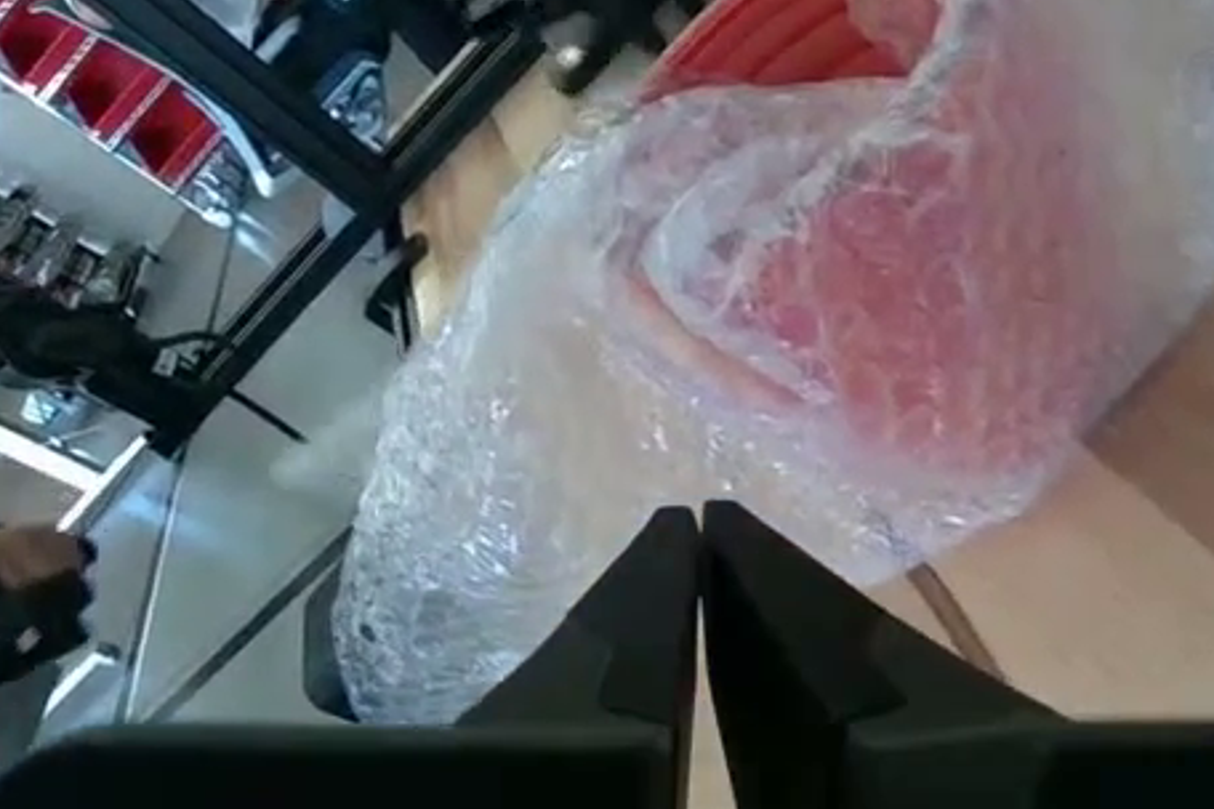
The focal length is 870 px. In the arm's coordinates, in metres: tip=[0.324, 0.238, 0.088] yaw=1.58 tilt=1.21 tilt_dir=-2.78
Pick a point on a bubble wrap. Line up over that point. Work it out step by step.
Bubble wrap: pixel (829, 288)
Where the gripper would land: (1037, 746)
Offset right in the picture ≈ 0.020 m (measured in the arm's xy plane; from this camera angle, the point appears left of the landing spot)
Offset up in the picture ≈ 0.036 m
Picture right, in the arm's axes = (cos(yaw), sin(yaw)) = (cos(1.58), sin(1.58)) = (-0.009, 1.000)
Picture up, in the arm's axes = (-sin(yaw), cos(yaw)) = (-1.000, -0.009)
Move = offset right × picture right + offset up × picture up = 0.020 × (-0.009, 1.000) + 0.036 × (-1.000, -0.009) = (-0.036, 0.020) m
Goal = tip + move = (0.324, 0.238) + (-0.036, 0.020) = (0.288, 0.258) m
Length of the move = √((-0.036)² + 0.020²) = 0.041 m
Lined up before moving (within 0.02 m)? 0.041 ≥ 0.02, so no
